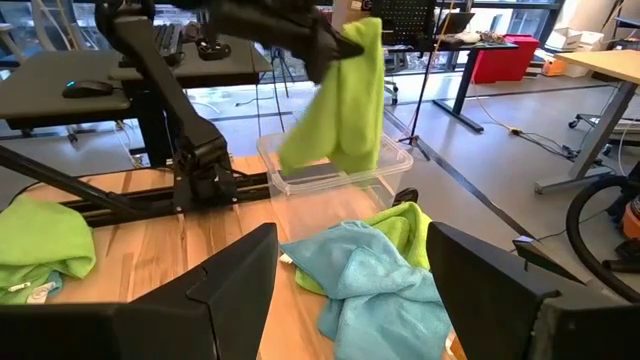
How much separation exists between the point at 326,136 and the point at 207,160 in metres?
0.236

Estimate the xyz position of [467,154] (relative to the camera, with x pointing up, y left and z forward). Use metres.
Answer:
(0.212, -1.185, 2.711)

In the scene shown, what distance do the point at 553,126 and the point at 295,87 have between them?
2730 mm

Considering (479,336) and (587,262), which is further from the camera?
(587,262)

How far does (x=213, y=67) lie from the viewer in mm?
993

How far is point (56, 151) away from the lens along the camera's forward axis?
238.1 centimetres

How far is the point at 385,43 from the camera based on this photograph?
2.253 metres

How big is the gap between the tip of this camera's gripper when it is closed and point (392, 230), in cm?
50.7

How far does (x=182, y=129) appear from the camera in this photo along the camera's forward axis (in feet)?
1.897

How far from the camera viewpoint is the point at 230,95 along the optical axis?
3.445 metres

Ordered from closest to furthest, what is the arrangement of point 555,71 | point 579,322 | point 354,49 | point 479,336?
1. point 579,322
2. point 479,336
3. point 354,49
4. point 555,71

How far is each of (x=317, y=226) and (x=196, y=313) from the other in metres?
0.531

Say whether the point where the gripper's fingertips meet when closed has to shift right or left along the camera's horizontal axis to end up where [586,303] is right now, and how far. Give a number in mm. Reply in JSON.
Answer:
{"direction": "right", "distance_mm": 35}

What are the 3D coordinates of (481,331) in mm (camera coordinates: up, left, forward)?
(-36, -37, 76)

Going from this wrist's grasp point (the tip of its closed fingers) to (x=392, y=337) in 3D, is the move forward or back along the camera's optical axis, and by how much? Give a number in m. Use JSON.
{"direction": "forward", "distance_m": 0.336}

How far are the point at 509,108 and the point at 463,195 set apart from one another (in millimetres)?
1989

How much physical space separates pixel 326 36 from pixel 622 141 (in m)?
3.470

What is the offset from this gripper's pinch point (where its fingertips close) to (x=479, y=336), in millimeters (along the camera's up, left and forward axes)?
(-19, -26, -32)

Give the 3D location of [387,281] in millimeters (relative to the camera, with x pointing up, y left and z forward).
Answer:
(-149, -90, 474)

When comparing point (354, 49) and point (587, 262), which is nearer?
point (354, 49)

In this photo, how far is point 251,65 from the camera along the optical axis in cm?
103.6

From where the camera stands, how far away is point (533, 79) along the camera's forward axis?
4.574 m

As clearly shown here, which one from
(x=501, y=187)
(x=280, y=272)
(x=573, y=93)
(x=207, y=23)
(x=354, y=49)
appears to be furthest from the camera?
(x=573, y=93)

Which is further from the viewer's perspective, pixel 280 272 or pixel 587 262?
pixel 587 262

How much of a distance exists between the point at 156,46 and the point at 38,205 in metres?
0.333

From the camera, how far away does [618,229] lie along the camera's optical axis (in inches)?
77.32

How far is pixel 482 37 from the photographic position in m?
2.712
